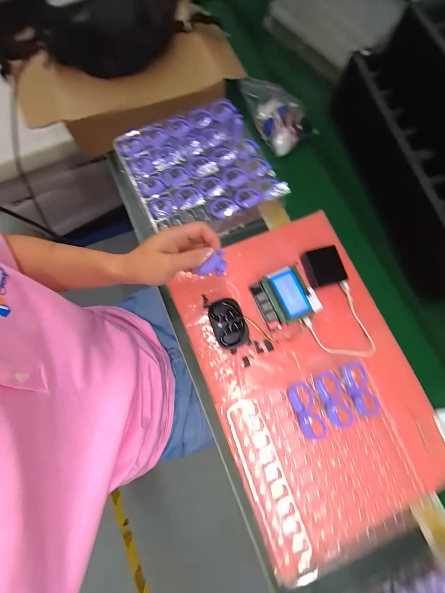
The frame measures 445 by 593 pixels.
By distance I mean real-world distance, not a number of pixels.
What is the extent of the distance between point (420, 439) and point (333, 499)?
0.182 m

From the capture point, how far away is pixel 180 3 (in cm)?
44.0

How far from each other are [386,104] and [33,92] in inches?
26.72

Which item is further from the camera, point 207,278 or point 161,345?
point 161,345

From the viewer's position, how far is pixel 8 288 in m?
0.285

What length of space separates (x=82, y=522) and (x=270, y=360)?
312 mm

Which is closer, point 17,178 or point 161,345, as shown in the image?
point 161,345

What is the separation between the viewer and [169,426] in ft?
1.708

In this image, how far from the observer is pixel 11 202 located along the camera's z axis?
894 millimetres

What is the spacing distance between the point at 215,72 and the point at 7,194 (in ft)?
2.668

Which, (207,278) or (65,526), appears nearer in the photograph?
(65,526)

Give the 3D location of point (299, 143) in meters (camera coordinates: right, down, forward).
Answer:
(0.165, -0.328, 0.518)

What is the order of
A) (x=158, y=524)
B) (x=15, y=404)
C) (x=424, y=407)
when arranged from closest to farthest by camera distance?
(x=15, y=404) → (x=424, y=407) → (x=158, y=524)

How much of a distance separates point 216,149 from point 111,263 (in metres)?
0.298

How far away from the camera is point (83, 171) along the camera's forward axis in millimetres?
857

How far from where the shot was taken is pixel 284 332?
43.6 cm

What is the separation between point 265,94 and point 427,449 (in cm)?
73.4

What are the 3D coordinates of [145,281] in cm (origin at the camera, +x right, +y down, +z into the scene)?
(-10.4, -2.0, 33.6)

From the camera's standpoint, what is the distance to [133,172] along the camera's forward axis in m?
0.462

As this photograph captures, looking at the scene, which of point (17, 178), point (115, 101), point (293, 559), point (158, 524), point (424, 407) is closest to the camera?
point (293, 559)

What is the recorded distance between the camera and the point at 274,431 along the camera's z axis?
1.281 ft

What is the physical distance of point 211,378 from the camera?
423 mm

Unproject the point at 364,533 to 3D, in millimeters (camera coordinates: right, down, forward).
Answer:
(213, 355, 357)
